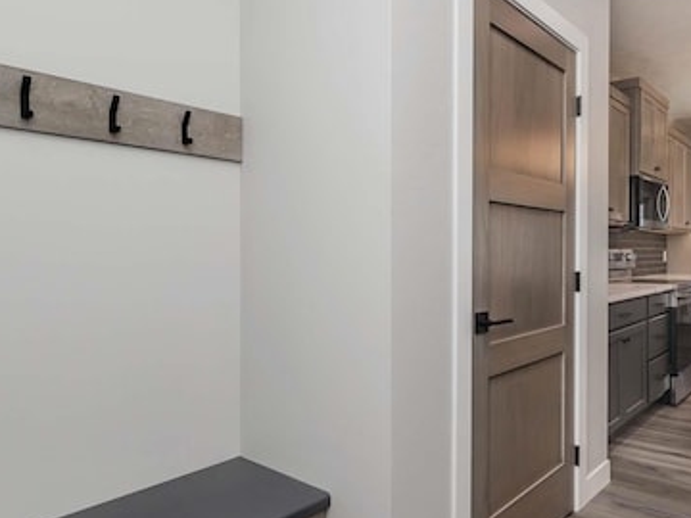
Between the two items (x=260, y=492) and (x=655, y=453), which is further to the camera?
(x=655, y=453)

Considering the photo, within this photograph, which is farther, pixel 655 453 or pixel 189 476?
pixel 655 453

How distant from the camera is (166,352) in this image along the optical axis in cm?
176

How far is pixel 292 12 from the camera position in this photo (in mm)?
1750

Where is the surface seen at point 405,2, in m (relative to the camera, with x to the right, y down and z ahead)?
(0.17, -0.66, 1.48)

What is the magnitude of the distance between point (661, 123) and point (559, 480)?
3.37m

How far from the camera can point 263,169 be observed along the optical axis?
1845 mm

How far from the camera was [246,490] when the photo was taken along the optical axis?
5.32 feet

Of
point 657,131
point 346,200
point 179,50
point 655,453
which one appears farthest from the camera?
point 657,131

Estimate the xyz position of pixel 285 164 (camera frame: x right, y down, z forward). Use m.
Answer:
(-0.17, -0.28, 1.76)

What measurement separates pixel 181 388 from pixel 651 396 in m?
3.01

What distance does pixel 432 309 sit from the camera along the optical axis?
152 cm

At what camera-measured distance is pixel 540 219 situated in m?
2.00

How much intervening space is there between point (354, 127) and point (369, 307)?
1.59ft

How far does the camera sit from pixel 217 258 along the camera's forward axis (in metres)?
1.90

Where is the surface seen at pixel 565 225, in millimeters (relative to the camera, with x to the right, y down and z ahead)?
(897, -138, 2140)

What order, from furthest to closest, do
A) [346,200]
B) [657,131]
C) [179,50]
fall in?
[657,131]
[179,50]
[346,200]

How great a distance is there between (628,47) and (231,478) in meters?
3.89

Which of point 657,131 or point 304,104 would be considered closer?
point 304,104

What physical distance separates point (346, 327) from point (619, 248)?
158 inches

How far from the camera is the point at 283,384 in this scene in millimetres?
1730

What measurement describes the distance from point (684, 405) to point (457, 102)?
334 centimetres

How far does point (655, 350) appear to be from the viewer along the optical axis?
11.2ft
